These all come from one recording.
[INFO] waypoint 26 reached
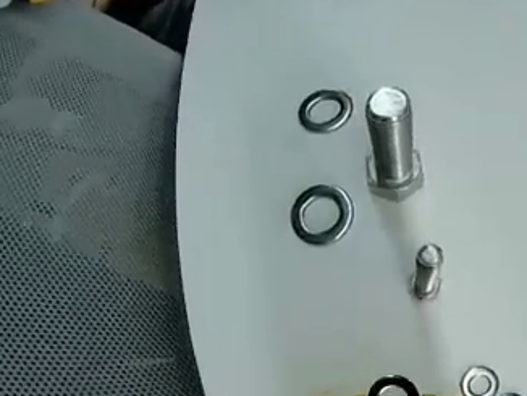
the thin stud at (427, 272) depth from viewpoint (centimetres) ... 11
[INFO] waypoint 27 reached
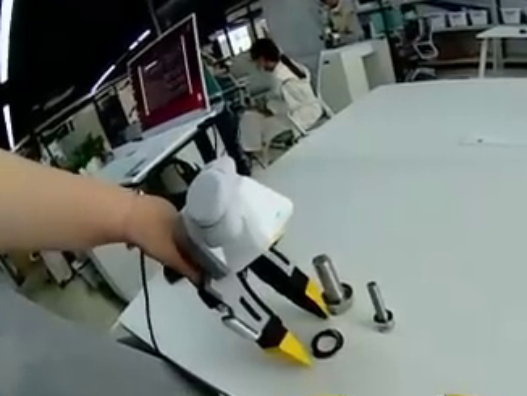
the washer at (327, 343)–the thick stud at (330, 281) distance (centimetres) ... 6
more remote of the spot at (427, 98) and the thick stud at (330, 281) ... spot at (427, 98)
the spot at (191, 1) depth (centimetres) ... 522
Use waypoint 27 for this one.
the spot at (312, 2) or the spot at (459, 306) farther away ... spot at (312, 2)
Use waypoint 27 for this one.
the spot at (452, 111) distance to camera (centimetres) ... 76
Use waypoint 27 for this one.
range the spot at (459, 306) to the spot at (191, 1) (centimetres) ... 630
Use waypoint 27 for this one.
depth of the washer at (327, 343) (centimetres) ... 32
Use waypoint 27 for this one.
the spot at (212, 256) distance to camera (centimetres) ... 25
